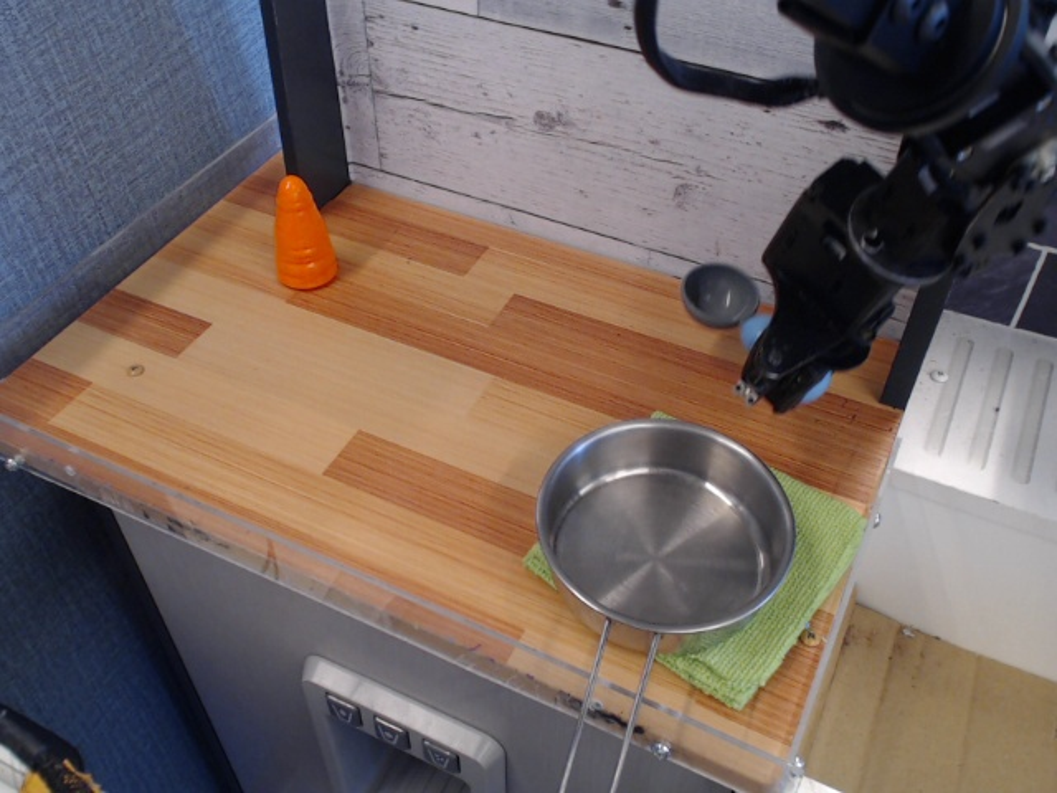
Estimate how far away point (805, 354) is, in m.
0.38
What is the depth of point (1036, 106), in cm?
26.4
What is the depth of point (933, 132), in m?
0.27
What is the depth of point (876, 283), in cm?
35.8
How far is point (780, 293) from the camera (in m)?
0.39
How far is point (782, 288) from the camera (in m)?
0.39
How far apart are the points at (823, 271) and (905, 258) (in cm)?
3.9
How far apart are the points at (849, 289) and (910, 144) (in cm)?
6.1
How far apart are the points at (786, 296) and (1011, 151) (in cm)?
11.6
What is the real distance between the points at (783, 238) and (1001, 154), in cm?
10.5
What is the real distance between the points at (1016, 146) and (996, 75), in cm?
6.1
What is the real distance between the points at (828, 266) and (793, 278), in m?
0.02
